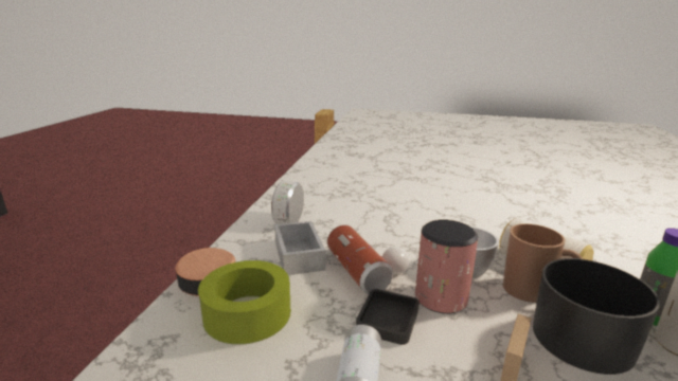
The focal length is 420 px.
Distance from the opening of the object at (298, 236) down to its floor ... 3 cm
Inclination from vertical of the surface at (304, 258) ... 1 deg
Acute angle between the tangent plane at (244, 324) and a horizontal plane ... 90 deg
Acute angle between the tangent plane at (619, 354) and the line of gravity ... 2 deg
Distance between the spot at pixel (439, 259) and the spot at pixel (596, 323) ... 18 cm
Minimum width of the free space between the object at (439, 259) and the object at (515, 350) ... 8 cm
